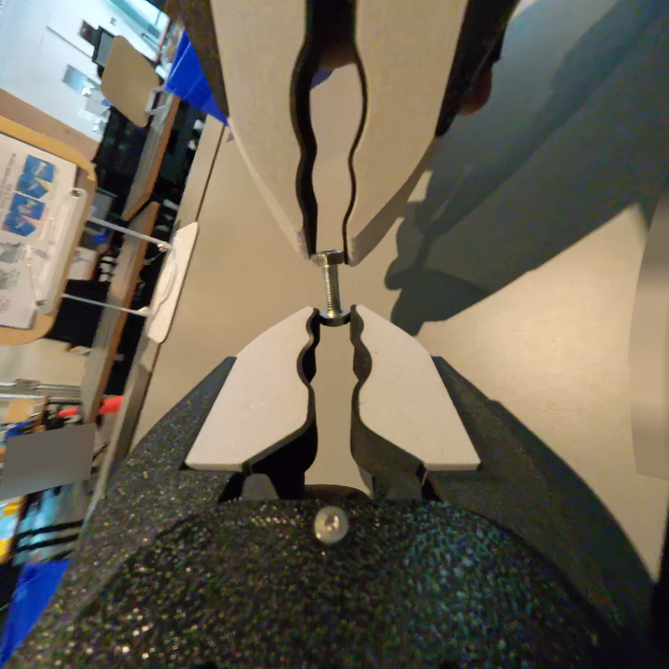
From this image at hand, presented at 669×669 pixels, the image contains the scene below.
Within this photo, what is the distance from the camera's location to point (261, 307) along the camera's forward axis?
28.0 centimetres

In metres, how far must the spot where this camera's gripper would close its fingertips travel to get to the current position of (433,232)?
0.08

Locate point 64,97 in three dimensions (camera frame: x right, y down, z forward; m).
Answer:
(-4.696, -4.121, 4.878)

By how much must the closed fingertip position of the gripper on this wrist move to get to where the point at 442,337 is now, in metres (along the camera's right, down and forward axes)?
(0.056, 0.011, 0.000)

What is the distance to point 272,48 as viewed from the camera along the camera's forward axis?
0.251 ft

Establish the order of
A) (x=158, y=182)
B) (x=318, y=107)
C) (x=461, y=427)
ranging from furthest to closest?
(x=158, y=182) > (x=318, y=107) > (x=461, y=427)

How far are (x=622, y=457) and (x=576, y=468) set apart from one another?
0.52 inches

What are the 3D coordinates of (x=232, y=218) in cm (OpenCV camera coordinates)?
(-14.3, -16.3, 39.4)

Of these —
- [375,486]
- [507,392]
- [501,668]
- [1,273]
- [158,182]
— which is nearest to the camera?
[501,668]

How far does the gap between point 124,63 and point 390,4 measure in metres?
2.22

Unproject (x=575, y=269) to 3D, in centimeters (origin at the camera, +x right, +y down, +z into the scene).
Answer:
(9.7, -2.6, 11.3)

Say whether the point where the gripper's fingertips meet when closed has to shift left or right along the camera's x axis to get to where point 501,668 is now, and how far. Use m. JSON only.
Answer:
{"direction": "right", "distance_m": 0.022}

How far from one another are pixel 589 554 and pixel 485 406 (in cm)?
6.8

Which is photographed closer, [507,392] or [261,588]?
[261,588]

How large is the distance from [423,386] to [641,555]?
8.4 cm

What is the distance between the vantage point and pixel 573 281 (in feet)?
0.37

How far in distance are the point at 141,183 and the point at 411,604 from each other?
7.021 ft

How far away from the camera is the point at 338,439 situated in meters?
0.18

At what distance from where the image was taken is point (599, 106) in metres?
0.12

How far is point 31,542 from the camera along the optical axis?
3517 mm

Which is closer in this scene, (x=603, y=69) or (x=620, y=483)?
(x=620, y=483)

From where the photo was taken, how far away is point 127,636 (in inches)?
1.50

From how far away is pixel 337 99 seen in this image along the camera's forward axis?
0.27 metres

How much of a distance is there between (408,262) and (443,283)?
28 mm

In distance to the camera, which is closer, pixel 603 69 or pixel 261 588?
pixel 261 588

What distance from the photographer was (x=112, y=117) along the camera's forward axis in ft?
6.17

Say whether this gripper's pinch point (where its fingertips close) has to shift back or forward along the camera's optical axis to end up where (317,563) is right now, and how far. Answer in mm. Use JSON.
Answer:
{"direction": "back", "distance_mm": 99}
